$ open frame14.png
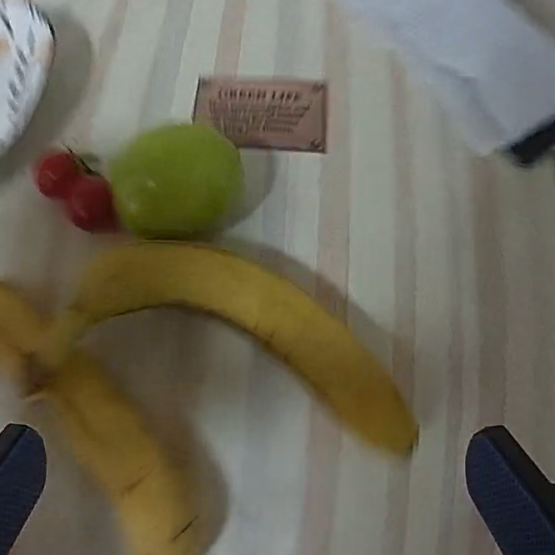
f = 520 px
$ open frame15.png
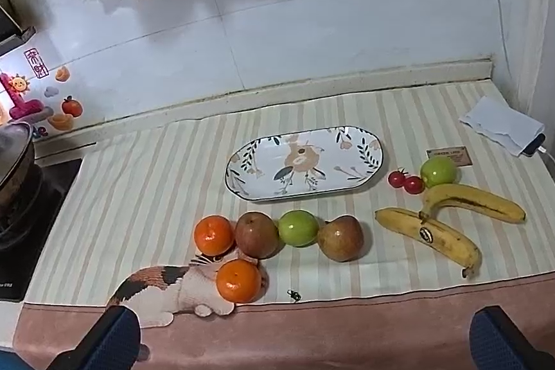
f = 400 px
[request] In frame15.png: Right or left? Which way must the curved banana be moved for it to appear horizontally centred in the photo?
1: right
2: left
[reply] 2
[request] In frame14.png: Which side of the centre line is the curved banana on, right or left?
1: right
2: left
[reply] 2
